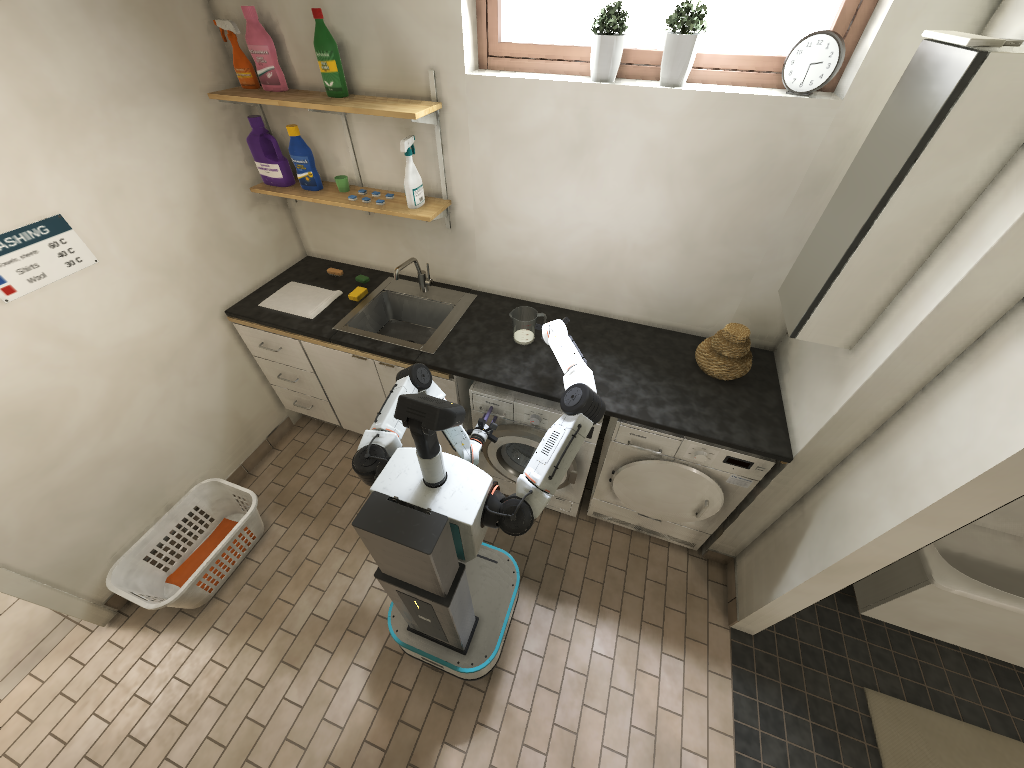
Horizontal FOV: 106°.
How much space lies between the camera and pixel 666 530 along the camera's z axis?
2.027 meters

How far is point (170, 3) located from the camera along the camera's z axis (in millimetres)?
1497

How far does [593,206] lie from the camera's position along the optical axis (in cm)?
164.8

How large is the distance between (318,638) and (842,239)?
2.511 meters

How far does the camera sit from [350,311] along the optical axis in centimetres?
200.2

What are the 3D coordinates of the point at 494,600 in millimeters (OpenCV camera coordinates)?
(-75, 933, 1673)

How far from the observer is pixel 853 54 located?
1201 millimetres

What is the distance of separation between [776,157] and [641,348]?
83.8 centimetres

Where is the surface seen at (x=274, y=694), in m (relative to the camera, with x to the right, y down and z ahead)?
(-1.008, 1.318, 1.647)

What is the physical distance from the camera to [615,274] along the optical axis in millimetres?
1822

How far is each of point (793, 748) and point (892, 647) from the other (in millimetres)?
716

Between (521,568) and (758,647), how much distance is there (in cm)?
113.6

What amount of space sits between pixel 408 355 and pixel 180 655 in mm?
1686

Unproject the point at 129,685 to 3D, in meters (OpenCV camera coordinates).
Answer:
(-1.640, 1.292, 1.664)

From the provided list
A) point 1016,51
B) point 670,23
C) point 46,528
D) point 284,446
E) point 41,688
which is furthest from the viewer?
point 284,446

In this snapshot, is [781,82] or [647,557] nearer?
[781,82]

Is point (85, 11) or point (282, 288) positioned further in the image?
point (282, 288)

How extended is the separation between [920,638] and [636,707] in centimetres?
141.0

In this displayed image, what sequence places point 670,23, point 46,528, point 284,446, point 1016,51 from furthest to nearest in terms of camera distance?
point 284,446 → point 46,528 → point 670,23 → point 1016,51

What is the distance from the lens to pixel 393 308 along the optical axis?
87.13 inches

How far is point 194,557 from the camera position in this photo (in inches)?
79.84

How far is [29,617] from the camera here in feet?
6.028

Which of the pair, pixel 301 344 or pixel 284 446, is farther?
pixel 284 446
